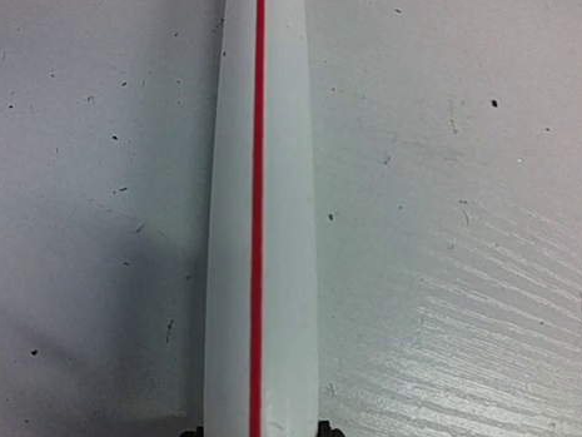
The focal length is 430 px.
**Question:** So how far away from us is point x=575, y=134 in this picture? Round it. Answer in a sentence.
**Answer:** Relative to the camera, point x=575, y=134 sits at a depth of 0.12 meters.

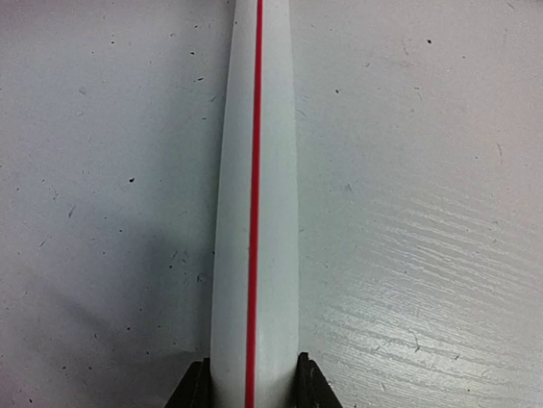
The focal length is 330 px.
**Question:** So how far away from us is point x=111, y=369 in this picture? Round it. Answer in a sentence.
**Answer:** Relative to the camera, point x=111, y=369 sits at a depth of 0.10 meters.

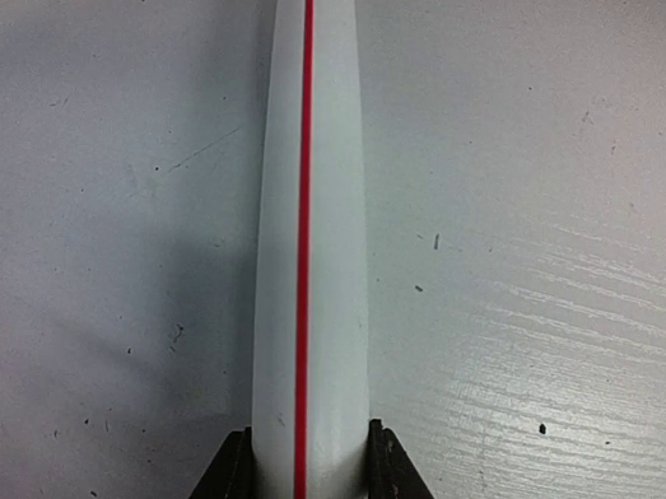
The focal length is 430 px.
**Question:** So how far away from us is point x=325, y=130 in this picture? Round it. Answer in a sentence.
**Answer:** Relative to the camera, point x=325, y=130 sits at a depth of 0.11 meters.

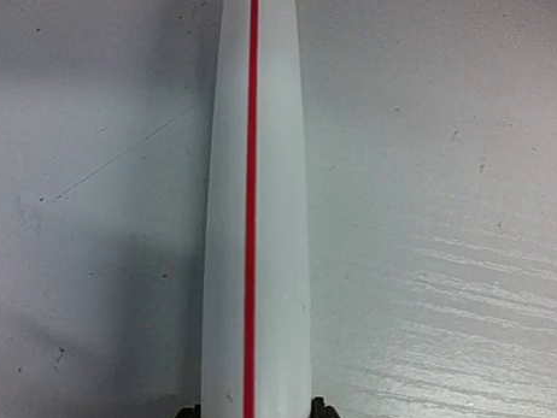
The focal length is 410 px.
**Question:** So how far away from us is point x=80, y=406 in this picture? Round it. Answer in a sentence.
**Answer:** Relative to the camera, point x=80, y=406 sits at a depth of 0.10 meters.

